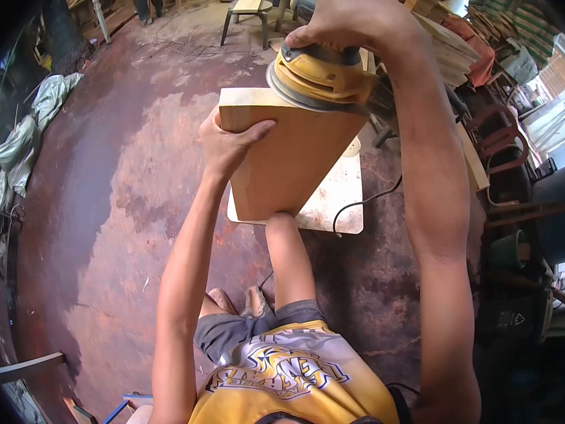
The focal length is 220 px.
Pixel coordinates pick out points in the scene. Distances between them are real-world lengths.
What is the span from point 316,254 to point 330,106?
937mm

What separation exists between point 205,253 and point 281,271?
0.319 meters

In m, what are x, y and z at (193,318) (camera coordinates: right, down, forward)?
(-0.141, 0.162, 0.290)

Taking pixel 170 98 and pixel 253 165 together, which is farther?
pixel 170 98

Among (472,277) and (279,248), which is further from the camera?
(472,277)

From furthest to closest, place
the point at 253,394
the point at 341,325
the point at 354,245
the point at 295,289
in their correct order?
the point at 354,245, the point at 341,325, the point at 295,289, the point at 253,394

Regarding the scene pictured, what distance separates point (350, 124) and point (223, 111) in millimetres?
169

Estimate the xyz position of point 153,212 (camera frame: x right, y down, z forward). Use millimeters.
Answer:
(-717, -4, 1060)

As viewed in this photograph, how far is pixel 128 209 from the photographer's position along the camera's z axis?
103.2 cm

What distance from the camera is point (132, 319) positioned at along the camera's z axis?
0.848 m

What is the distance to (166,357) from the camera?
21.2 cm

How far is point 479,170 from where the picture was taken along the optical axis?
887 millimetres

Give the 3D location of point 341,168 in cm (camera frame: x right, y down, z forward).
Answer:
(23.7, -17.7, 85.0)

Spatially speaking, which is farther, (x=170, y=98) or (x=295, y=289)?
(x=170, y=98)

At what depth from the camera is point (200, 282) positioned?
0.303 metres

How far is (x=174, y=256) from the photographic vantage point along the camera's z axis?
0.287 m

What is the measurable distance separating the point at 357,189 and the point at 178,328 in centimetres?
76.8

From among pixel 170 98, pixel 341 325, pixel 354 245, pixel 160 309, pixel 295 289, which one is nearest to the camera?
pixel 160 309

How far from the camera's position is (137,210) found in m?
1.044

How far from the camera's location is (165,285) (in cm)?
27.3

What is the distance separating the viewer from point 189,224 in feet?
0.973

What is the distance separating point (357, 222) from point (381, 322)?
74.0 centimetres

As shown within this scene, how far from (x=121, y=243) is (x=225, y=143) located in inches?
43.20
